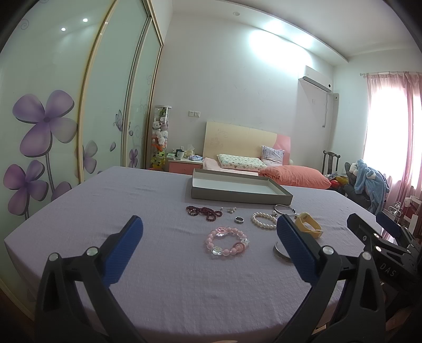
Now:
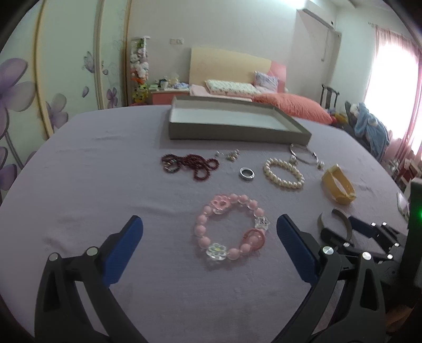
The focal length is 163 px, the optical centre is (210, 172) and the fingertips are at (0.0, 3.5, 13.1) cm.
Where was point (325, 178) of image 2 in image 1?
[296, 222]
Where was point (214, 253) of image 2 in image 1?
[215, 250]
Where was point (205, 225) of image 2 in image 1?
[212, 239]
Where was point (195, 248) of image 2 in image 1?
[205, 249]
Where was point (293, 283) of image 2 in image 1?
[262, 272]
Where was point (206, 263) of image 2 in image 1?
[211, 256]
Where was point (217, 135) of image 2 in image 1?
[223, 198]
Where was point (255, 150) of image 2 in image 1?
[248, 208]
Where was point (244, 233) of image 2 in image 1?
[233, 244]
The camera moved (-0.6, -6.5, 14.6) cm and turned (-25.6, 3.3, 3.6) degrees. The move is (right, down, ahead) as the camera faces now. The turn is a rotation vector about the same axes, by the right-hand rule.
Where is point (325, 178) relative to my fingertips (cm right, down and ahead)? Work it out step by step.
Match in image 1: (296, 222)
Lens distortion: too large to triangulate
Depth by eye ≈ 23.7 cm
Right of the camera ≈ 20.5 cm
Down from the camera ≈ 1.1 cm
From the fingertips = (right, down, depth) - fingertips = (20.5, 1.1, 23.7) - (0.0, 3.5, 13.1) = (20.5, -2.4, 10.6) cm
Would closing now pinch that exact spot? no
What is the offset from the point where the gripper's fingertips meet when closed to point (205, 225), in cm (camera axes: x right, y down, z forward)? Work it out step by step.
Match in image 1: (212, 239)
Lens distortion: too large to triangulate
Depth by eye ≈ 16.9 cm
Right of the camera ≈ -0.5 cm
Down from the camera ≈ 5.7 cm
From the fingertips = (right, down, depth) - fingertips = (-0.5, 5.7, 16.9) - (0.0, 3.5, 13.1) = (-0.5, 2.2, 3.8) cm
Would closing now pinch that exact spot? no
